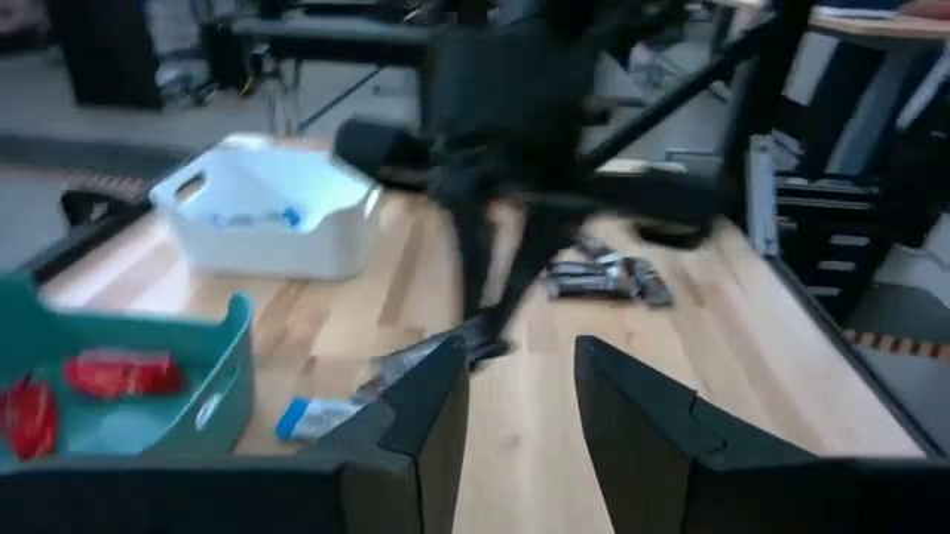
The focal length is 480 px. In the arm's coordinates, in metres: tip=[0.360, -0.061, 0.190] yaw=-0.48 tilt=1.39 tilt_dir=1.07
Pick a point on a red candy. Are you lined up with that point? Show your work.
Red candy: pixel (113, 373)
Spot straight below the gripper: below the image
Offset right in the image ≈ -0.250 m
Offset up in the image ≈ 0.162 m
Image right, in the arm's axes = (cos(yaw), sin(yaw)) = (cos(-0.48), sin(-0.48)) = (0.887, -0.462)
Image up, in the arm's axes = (-sin(yaw), cos(yaw)) = (0.462, 0.887)
Move = offset right · image right + offset up · image up = -0.250 · (0.887, -0.462) + 0.162 · (0.462, 0.887) = (-0.147, 0.259) m
New position = tip + move = (0.360, -0.061) + (-0.147, 0.259) = (0.213, 0.198) m
Length of the move = √((-0.147)² + 0.259²) = 0.298 m
Lined up (within 0.02 m)? 0.298 ≥ 0.02, so no
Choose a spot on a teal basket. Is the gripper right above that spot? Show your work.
Teal basket: pixel (193, 422)
Spot straight below the gripper: below the image
Offset right in the image ≈ -0.148 m
Offset up in the image ≈ 0.087 m
Image right, in the arm's axes = (cos(yaw), sin(yaw)) = (cos(-0.48), sin(-0.48)) = (0.887, -0.462)
Image up, in the arm's axes = (-sin(yaw), cos(yaw)) = (0.462, 0.887)
Move = offset right · image right + offset up · image up = -0.148 · (0.887, -0.462) + 0.087 · (0.462, 0.887) = (-0.091, 0.146) m
New position = tip + move = (0.360, -0.061) + (-0.091, 0.146) = (0.269, 0.085) m
Length of the move = √((-0.091)² + 0.146²) = 0.172 m
Lined up (within 0.02 m)? 0.172 ≥ 0.02, so no
